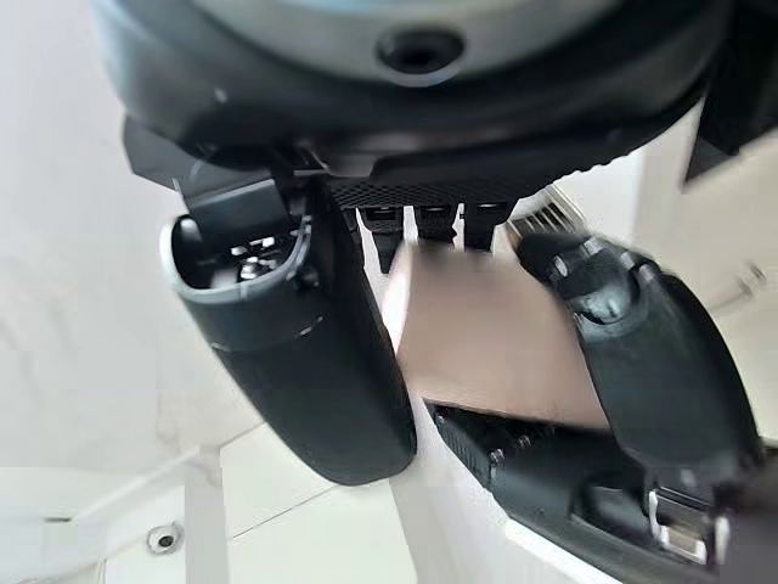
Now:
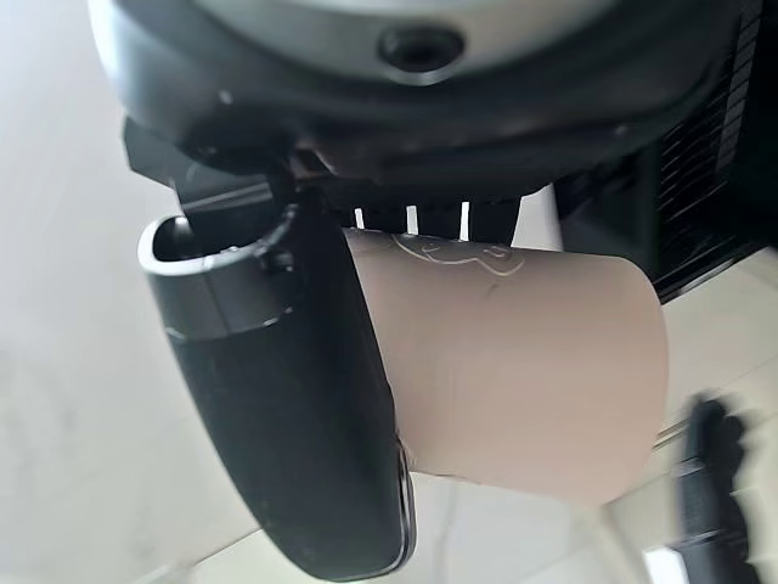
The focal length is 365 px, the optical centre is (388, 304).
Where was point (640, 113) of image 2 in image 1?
on the gripper
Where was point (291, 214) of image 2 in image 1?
on the gripper
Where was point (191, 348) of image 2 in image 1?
on the gripper
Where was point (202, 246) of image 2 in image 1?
on the gripper
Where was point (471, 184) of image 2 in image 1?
on the gripper
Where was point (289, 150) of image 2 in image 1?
on the gripper
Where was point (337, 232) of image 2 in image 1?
on the gripper
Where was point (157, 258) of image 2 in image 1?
on the gripper
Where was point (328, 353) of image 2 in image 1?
on the gripper
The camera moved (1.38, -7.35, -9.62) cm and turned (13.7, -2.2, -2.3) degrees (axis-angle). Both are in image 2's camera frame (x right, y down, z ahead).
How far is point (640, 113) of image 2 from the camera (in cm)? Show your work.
Same point in image 1: it moves with the camera, so can't triangulate
Depth by eye: about 5.2 cm
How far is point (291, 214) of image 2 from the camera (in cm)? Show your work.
Same point in image 1: it moves with the camera, so can't triangulate
Depth by eye: about 5.8 cm
